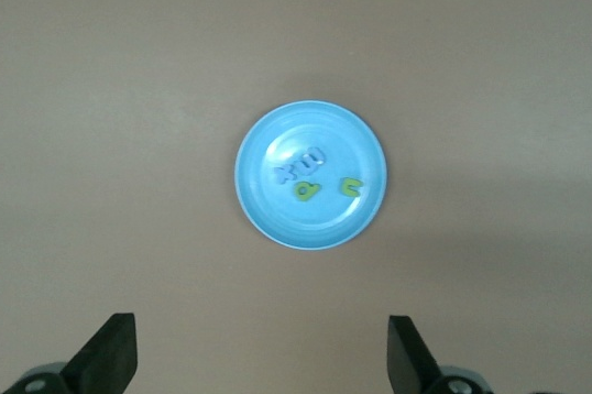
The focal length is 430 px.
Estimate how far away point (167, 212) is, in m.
0.612
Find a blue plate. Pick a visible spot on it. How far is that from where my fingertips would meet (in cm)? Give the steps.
Where the fingertips would meet: pixel (261, 339), depth ≈ 16.4 cm
Blue plate: pixel (307, 225), depth ≈ 59.1 cm
Forward = object depth - fingertip depth = 59.1 - 16.4 = 42.7 cm
Right of the fingertips ≈ 3.7 cm
Down from the fingertips ≈ 0.2 cm
Distance = sqrt(forward^2 + right^2 + down^2) = sqrt(42.7^2 + 3.7^2 + 0.2^2) = 42.9 cm
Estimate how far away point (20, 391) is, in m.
0.102
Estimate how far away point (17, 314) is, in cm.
63.7
